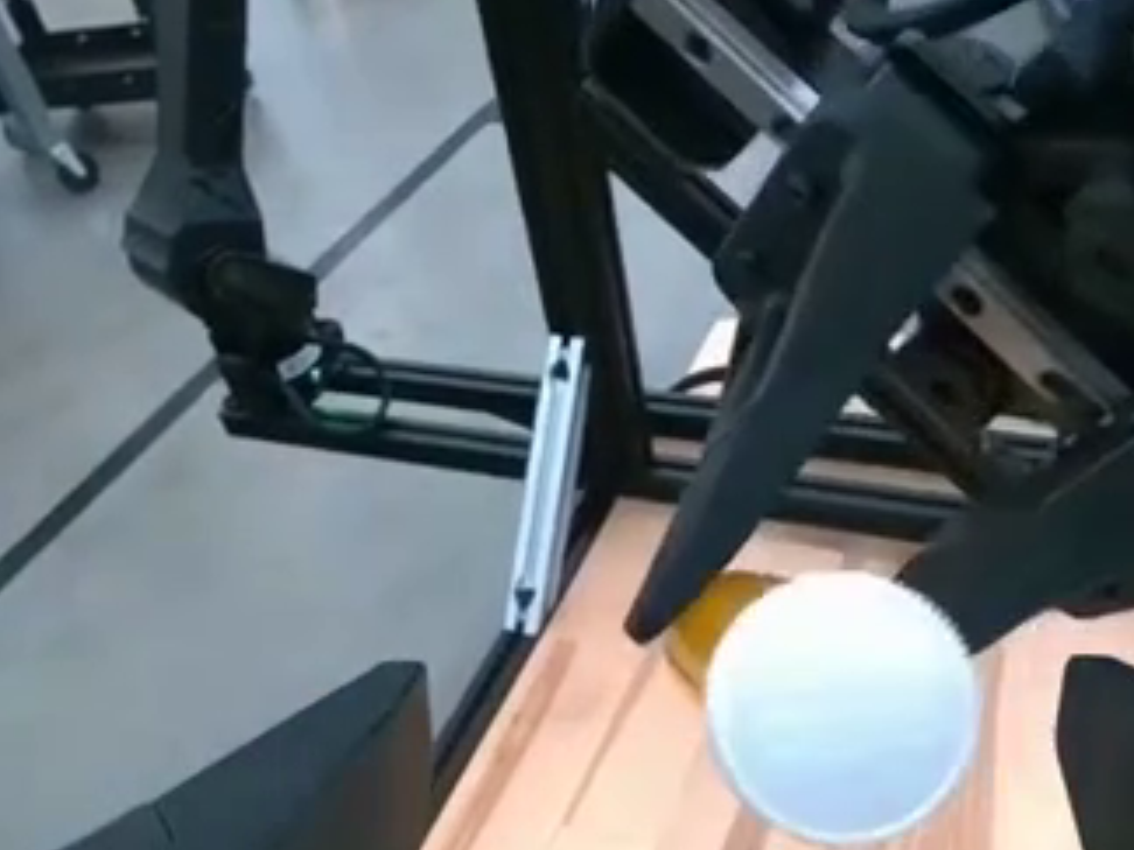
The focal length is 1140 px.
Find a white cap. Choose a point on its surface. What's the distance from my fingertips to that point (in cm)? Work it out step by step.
Where the fingertips would meet: at (726, 700), depth ~ 10.9 cm
White cap: at (838, 704), depth ~ 11.2 cm
Forward = object depth - fingertip depth = 11.2 - 10.9 = 0.3 cm
Right of the fingertips ~ 1.1 cm
Down from the fingertips ~ 0.1 cm
Straight-line distance = sqrt(forward**2 + right**2 + down**2) = sqrt(0.3**2 + 1.1**2 + 0.1**2) = 1.1 cm
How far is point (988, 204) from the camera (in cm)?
15.9
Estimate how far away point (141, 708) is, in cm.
161.3
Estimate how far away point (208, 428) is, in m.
2.11
